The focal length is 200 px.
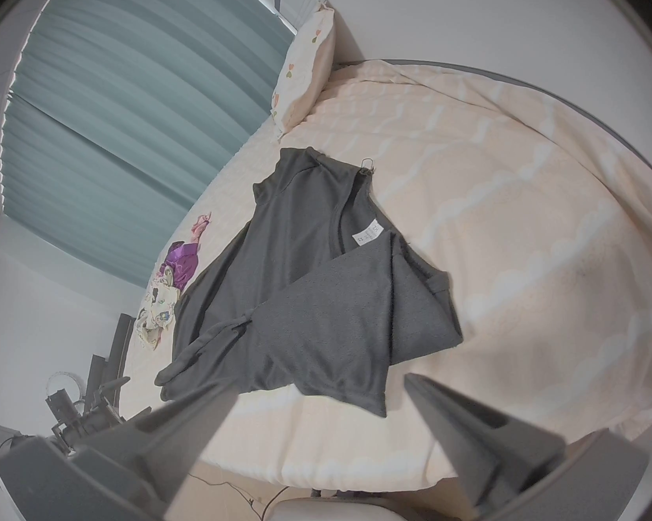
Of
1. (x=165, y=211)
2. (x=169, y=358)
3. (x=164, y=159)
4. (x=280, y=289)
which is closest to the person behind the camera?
(x=280, y=289)

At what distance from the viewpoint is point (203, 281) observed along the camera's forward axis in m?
0.421

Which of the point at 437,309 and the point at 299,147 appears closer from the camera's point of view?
the point at 437,309

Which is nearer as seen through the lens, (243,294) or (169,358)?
(243,294)

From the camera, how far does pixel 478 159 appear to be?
159mm

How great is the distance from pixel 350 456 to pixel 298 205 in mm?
299

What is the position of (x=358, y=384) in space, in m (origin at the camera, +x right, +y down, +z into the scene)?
(0.023, 0.084, 0.125)

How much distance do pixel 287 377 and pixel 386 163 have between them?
26.7 centimetres

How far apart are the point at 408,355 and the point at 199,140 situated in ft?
5.957

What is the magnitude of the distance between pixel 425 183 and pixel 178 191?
1965mm

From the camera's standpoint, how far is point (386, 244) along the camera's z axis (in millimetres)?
165

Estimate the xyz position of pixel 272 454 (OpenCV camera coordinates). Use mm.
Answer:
(-52, 195, 148)

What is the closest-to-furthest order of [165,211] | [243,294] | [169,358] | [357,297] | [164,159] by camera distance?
[357,297] → [243,294] → [169,358] → [164,159] → [165,211]

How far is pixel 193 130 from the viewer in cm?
119.6

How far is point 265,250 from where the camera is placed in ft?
0.982

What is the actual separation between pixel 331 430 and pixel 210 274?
15.21 inches

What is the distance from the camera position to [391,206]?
20.6 centimetres

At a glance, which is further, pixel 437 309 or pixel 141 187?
pixel 141 187

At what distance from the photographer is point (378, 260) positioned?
6.43 inches

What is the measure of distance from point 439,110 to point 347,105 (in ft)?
0.915

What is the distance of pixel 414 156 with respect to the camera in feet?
0.698

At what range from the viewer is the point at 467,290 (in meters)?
0.126

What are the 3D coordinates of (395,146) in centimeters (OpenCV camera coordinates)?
(9.1, -14.7, 24.0)
